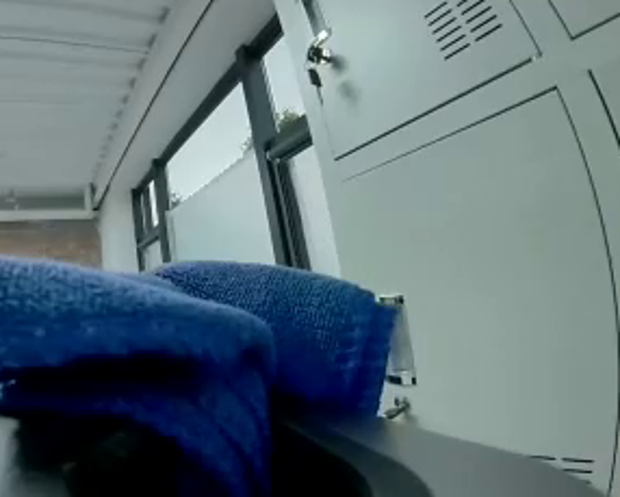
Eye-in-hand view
distance from camera to the spot at pixel <59, 74>? Say it as you would aloud. One hundred sixty-eight centimetres.
Which object lies further away from the lens, the spot at pixel <37, 92> or the spot at pixel <31, 137>? The spot at pixel <31, 137>.
Estimate the camera's range to the spot at pixel <18, 196>. Say it as you would aloud. Three hundred ten centimetres.
Estimate the distance that separates the spot at pixel <493, 11> and the spot at pixel <37, 92>. Say it as you would aloud. Two hundred seventy-nine centimetres.
